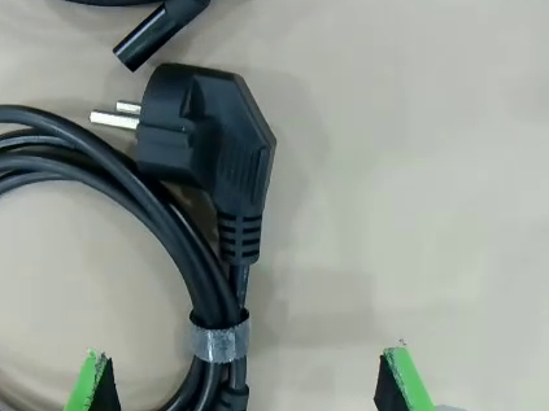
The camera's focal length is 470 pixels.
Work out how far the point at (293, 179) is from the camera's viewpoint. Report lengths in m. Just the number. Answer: 0.163
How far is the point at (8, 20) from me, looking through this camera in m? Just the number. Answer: 0.148
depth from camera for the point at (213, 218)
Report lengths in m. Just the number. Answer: 0.161
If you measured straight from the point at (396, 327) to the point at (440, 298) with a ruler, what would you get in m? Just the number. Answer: 0.021
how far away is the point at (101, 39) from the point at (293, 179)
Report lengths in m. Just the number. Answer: 0.084
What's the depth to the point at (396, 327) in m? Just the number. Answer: 0.173
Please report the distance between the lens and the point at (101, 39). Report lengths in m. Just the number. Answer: 0.151
